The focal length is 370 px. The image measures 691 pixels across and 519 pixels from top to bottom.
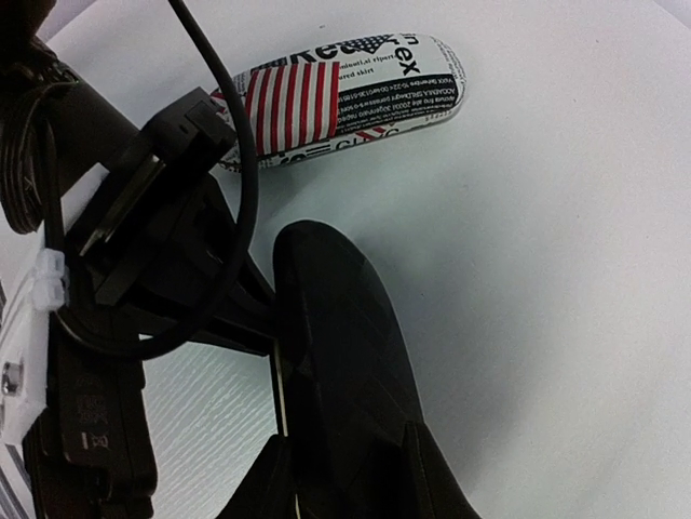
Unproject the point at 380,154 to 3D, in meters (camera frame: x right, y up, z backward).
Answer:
(0.025, 0.063, -0.213)

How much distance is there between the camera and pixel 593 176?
0.197 meters

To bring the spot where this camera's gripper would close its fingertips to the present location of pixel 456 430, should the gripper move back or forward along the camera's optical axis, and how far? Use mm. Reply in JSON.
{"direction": "forward", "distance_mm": 70}

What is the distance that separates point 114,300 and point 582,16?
417 millimetres

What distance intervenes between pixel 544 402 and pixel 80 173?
0.225 meters

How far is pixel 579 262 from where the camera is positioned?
18.2 cm

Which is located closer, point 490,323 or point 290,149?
point 490,323

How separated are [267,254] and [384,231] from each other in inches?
2.56

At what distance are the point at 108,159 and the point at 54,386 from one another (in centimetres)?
7.7

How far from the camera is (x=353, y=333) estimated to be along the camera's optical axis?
115 millimetres

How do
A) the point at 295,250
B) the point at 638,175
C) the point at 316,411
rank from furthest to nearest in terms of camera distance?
the point at 638,175 → the point at 295,250 → the point at 316,411

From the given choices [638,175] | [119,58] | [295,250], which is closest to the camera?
[295,250]

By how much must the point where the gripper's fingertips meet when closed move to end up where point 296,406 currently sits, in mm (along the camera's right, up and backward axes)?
(-11, 13, -1)

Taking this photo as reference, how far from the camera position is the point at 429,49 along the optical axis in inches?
7.51

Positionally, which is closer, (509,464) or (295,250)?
(295,250)

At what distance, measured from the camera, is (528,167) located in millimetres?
203

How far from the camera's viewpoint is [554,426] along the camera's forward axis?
15.8cm

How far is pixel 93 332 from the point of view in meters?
0.068

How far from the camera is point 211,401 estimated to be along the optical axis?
17.9 cm

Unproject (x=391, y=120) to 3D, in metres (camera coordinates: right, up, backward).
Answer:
(0.030, 0.078, -0.195)

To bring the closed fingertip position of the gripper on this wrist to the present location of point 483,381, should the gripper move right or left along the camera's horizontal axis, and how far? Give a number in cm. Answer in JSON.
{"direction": "right", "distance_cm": 7.3}

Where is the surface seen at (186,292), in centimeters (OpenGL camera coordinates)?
(-5.2, -1.1, -11.9)

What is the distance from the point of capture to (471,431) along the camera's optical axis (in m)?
0.163

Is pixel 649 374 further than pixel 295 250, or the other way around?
pixel 649 374

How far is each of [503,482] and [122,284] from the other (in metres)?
0.192

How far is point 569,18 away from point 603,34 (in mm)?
36

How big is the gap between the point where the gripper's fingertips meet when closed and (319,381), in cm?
2.1
